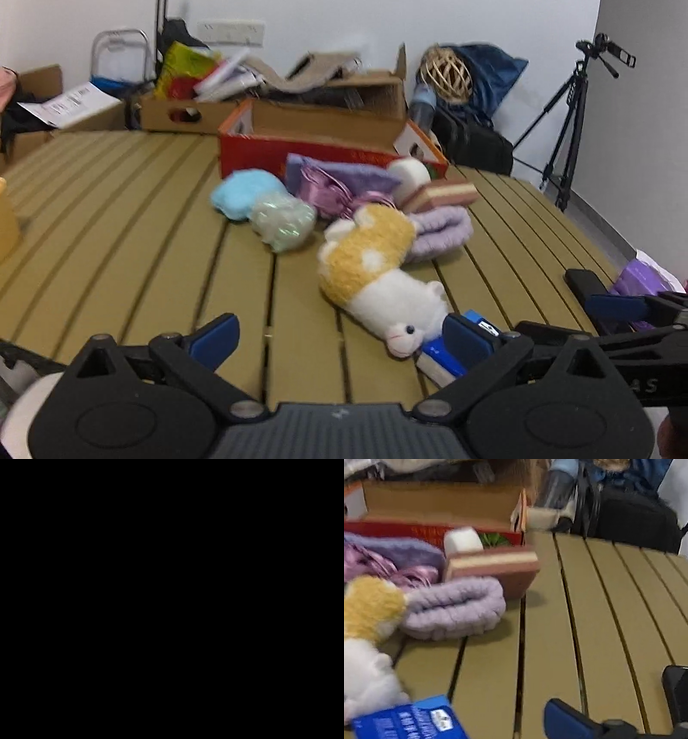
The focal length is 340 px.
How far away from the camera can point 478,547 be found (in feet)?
1.23

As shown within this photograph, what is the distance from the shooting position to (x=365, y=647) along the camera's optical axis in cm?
24.0

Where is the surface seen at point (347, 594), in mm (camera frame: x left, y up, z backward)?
(143, 5, -266)

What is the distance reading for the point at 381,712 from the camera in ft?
0.71

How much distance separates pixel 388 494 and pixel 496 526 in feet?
0.72

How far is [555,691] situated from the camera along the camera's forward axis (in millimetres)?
292

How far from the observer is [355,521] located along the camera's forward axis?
40.9cm

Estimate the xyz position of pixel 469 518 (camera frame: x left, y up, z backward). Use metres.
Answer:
(0.085, 0.152, -0.628)

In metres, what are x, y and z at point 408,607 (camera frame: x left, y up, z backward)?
(0.094, -0.007, -0.288)

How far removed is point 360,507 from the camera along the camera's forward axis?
592 mm

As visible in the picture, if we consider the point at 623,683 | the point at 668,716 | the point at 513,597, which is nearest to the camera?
the point at 668,716

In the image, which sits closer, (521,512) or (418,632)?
(418,632)

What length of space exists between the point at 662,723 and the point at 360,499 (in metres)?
0.62

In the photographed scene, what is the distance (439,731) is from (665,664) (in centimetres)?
25.6

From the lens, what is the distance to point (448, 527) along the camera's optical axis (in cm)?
41.2

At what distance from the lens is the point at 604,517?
795 millimetres

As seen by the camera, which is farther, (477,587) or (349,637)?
(477,587)

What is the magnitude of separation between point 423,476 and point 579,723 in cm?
65.0

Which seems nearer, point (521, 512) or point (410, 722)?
point (410, 722)

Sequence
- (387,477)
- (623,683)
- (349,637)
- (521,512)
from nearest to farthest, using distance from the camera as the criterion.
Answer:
(349,637) → (623,683) → (521,512) → (387,477)

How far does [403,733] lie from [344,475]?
0.56 m

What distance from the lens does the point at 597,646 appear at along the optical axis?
35.6 cm

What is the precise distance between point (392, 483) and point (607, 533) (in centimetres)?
50.9
